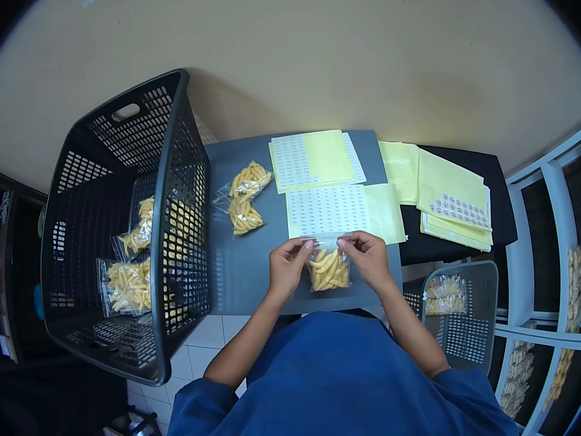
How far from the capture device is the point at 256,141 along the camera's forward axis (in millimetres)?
633

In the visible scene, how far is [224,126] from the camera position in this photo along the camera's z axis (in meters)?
0.561

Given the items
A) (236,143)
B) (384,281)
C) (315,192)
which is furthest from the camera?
(236,143)

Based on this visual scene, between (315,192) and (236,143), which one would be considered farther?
(236,143)

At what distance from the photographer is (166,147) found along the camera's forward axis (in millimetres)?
277

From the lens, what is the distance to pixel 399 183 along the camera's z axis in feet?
2.061

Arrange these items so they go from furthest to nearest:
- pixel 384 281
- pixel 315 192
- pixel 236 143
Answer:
pixel 236 143
pixel 315 192
pixel 384 281

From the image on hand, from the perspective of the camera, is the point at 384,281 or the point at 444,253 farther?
the point at 444,253

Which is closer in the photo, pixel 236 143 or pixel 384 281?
pixel 384 281

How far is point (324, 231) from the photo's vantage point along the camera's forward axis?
0.549m

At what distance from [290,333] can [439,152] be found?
2.513ft

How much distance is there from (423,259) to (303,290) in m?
0.396

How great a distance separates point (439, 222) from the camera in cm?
58.2

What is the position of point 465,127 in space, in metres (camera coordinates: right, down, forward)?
(0.708, -0.381, 0.643)

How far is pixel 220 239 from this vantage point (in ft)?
1.836

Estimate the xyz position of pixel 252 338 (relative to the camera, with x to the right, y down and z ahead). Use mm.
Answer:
(-71, 222, 365)

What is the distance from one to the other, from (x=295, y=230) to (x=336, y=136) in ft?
0.973

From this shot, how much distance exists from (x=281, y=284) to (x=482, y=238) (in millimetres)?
703

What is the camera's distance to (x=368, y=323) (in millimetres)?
396

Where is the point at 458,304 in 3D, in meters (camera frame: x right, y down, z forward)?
(0.781, 0.386, 0.757)

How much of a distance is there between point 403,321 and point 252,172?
1.610ft

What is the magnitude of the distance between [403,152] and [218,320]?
135.0cm

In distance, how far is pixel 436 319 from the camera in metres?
0.849
